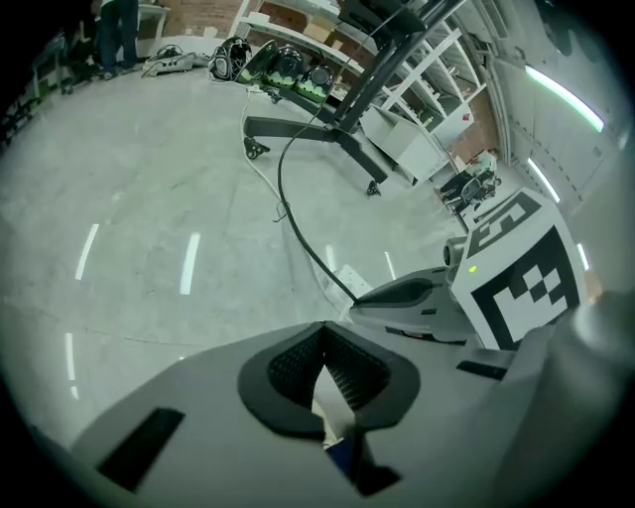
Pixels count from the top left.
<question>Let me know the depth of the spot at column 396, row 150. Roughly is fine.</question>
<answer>Around 104cm.</answer>
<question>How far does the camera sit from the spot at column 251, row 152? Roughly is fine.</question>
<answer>35cm, roughly.</answer>
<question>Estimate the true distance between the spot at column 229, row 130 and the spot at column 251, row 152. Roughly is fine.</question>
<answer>Roughly 19cm in a straight line.</answer>
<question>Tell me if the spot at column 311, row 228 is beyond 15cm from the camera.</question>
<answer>yes</answer>
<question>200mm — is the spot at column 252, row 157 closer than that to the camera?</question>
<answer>no</answer>
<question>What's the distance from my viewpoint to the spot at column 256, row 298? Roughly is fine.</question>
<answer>Its depth is about 25cm.</answer>
